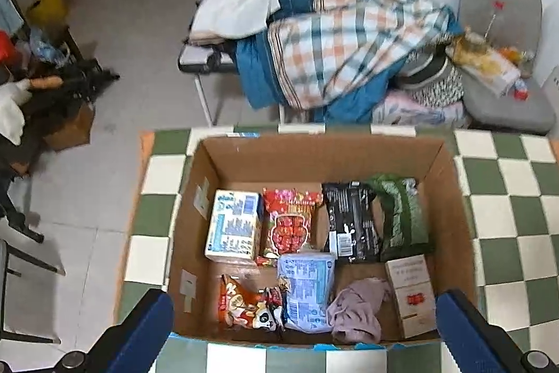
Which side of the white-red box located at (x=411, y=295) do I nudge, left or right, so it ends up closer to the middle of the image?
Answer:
right
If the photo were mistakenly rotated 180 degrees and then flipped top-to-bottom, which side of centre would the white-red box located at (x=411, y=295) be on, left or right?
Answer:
left
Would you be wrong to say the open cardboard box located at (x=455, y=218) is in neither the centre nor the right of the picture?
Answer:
yes
